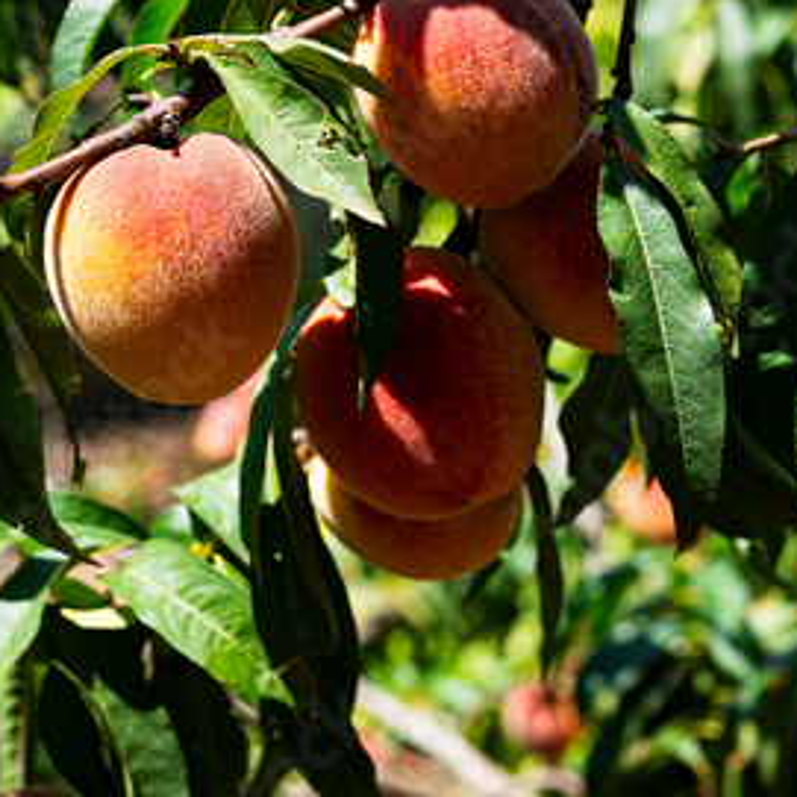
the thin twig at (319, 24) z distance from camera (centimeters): 63
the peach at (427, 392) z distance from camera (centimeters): 64
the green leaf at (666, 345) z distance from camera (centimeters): 59
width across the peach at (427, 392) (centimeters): 7
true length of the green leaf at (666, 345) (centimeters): 10
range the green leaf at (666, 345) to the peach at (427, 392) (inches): 3
